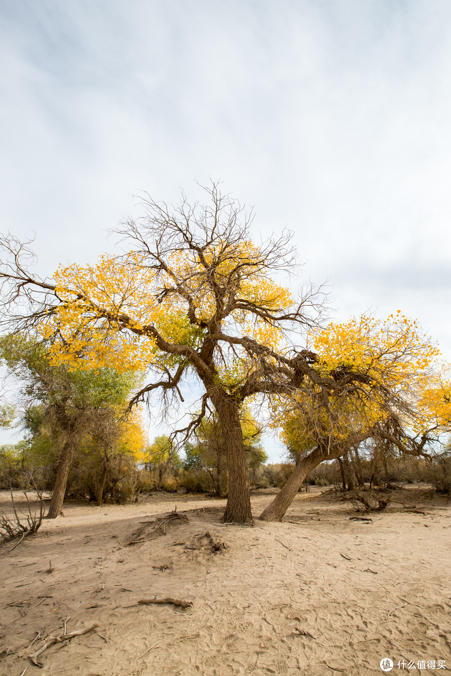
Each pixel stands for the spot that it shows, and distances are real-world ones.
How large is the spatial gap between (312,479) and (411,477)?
968 cm

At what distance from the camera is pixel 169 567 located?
16.2 ft

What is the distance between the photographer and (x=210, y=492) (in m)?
23.8

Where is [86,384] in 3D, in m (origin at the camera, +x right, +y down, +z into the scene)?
(-6.27, 2.08, 14.44)

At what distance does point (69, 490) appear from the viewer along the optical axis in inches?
792

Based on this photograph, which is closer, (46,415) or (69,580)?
(69,580)

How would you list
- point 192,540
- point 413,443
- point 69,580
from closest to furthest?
point 69,580
point 192,540
point 413,443

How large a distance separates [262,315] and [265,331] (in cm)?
64

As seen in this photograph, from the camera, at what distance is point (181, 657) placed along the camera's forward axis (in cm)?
288

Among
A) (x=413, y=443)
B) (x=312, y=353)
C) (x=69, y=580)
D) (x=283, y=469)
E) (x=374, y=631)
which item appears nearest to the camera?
(x=374, y=631)

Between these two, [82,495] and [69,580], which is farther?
[82,495]

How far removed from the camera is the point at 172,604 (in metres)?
3.72

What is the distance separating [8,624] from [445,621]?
4.65m

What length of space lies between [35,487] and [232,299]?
6027 millimetres

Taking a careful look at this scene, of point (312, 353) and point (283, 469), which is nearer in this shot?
point (312, 353)

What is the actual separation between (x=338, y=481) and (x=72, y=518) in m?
15.0

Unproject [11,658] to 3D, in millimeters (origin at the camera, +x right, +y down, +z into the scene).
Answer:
(-1973, 2949, 2951)

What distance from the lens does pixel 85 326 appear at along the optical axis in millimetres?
6473

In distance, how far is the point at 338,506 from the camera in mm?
13750

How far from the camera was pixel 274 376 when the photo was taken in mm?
7090

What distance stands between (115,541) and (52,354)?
3.98 meters

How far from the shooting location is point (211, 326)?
8.42m

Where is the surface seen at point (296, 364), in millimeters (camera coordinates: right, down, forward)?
(1697, 626, 7688)
